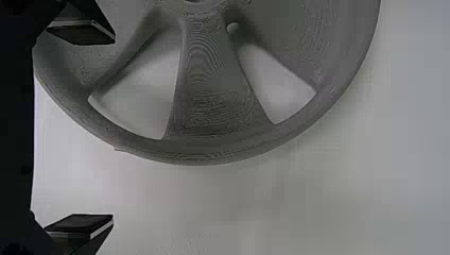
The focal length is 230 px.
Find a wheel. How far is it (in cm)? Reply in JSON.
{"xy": [314, 33], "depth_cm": 19.9}
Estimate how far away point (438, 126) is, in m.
0.222
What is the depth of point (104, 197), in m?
0.214
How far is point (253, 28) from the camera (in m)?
0.212
